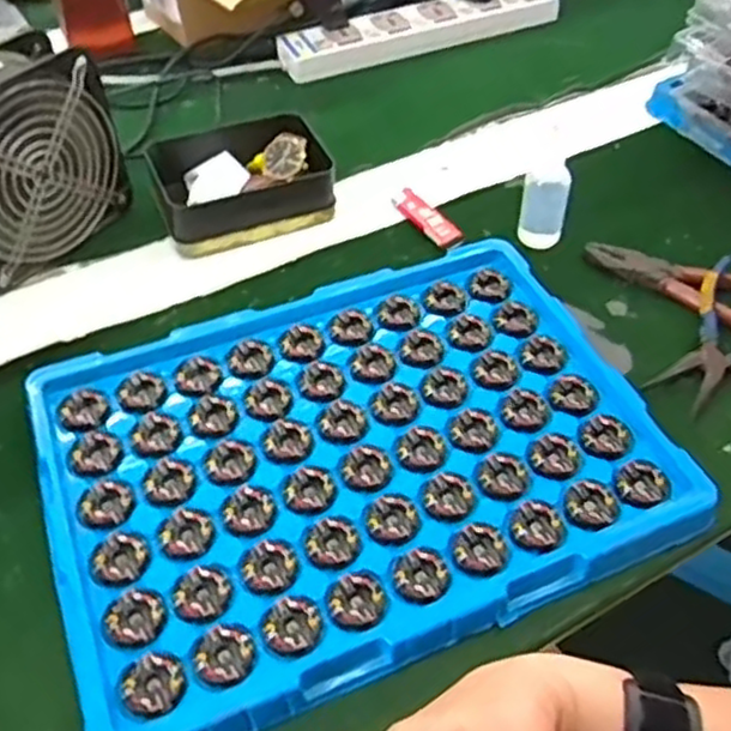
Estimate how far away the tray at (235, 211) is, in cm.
68.6
